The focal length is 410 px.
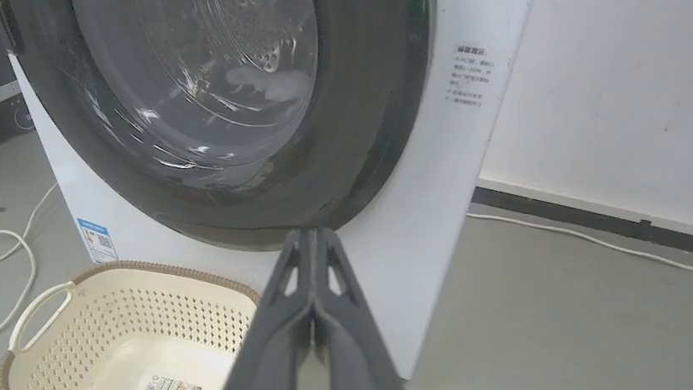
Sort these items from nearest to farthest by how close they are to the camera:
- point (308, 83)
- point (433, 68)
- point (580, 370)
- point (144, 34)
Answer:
point (433, 68)
point (308, 83)
point (144, 34)
point (580, 370)

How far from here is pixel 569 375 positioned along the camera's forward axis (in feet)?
2.155

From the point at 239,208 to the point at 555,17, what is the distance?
26.29 inches

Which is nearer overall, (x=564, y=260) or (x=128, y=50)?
(x=128, y=50)

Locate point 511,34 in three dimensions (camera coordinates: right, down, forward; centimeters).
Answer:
(11.9, -11.7, 32.0)

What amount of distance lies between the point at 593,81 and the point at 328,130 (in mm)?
658

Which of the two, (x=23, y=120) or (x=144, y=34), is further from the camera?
(x=23, y=120)

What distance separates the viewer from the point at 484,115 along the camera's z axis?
35.7cm

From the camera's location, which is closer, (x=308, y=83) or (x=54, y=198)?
(x=308, y=83)

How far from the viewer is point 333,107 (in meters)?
0.355

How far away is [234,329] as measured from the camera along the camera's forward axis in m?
0.591

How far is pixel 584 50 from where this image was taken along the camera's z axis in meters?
0.784

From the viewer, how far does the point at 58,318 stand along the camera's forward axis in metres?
0.504

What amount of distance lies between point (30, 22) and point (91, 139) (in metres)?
0.141

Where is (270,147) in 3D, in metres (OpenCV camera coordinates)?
(-0.085, -0.053, 0.454)

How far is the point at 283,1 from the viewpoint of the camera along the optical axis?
1.281 ft

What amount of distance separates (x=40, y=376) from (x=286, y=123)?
453 millimetres

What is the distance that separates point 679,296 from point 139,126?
38.64 inches

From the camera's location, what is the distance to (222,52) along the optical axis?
0.446m

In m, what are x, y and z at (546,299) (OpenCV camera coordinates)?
(0.365, 0.193, 0.783)

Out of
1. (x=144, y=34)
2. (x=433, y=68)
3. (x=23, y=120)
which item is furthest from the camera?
(x=23, y=120)

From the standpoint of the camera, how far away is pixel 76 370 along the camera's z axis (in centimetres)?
53.6

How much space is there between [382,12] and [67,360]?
592mm
